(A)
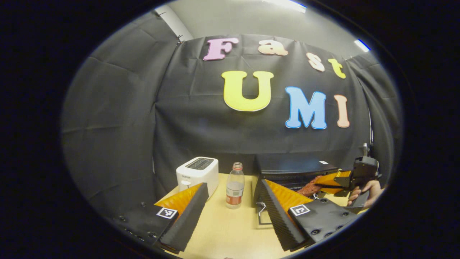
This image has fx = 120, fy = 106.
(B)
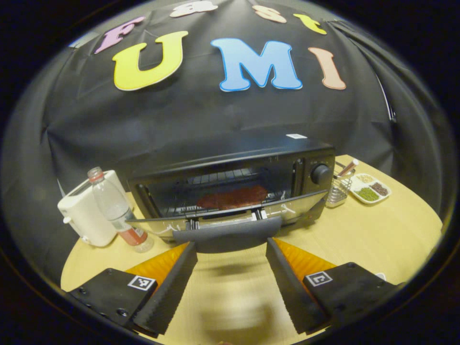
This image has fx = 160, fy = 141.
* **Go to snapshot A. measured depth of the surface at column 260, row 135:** 71.4 centimetres
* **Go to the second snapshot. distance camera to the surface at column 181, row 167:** 19.2 centimetres
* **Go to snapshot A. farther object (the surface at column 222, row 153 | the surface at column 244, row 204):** The surface at column 222, row 153
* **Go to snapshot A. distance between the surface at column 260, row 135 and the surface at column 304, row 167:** 38.5 centimetres
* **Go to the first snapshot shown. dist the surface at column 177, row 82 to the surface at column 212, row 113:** 41.1 centimetres
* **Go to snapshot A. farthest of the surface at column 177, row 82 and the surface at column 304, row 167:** The surface at column 177, row 82
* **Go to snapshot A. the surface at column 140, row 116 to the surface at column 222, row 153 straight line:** 62.1 centimetres
